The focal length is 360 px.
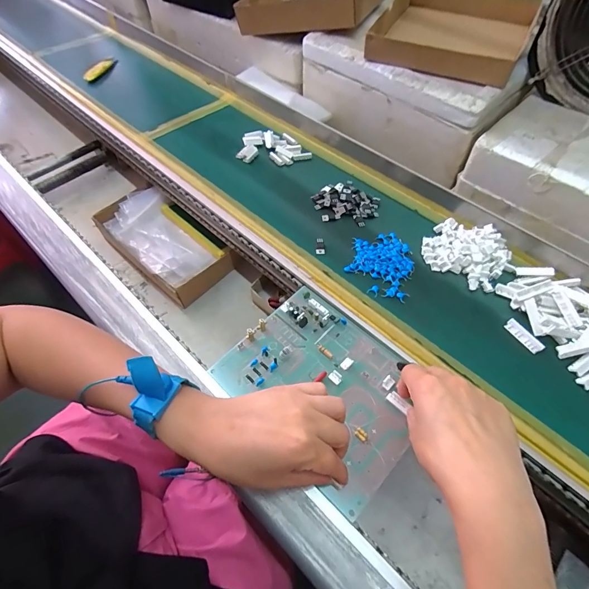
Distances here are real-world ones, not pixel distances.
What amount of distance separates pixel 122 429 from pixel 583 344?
548mm

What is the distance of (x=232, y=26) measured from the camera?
0.68m

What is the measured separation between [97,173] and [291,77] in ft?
1.34

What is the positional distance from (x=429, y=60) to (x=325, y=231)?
285 mm

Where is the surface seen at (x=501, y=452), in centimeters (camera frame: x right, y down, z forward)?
(13.3, 10.1, 23.2)

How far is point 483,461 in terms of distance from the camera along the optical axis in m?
0.22

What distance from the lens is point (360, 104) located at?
1.896 ft

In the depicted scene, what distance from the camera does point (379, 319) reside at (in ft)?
1.25

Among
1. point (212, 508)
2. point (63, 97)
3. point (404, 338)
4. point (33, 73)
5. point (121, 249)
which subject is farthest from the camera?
point (33, 73)

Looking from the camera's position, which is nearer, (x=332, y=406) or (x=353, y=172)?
(x=332, y=406)

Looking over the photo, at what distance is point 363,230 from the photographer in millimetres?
450

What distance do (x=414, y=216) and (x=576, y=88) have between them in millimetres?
271

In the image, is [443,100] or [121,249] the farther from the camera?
[121,249]

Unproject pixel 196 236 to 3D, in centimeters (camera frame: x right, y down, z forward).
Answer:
(-15.6, -9.2, 57.6)

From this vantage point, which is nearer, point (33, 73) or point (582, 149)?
point (582, 149)

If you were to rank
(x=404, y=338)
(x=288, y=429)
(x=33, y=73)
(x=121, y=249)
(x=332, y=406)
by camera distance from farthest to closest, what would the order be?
1. (x=33, y=73)
2. (x=121, y=249)
3. (x=404, y=338)
4. (x=332, y=406)
5. (x=288, y=429)

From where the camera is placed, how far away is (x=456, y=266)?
413mm

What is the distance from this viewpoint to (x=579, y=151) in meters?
0.44

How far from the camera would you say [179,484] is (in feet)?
1.50

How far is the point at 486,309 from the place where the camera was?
38.6 centimetres

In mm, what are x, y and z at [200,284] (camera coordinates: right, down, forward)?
(-134, -14, 514)

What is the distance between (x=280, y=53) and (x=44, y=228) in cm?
47.8

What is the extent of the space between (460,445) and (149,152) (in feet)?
1.83
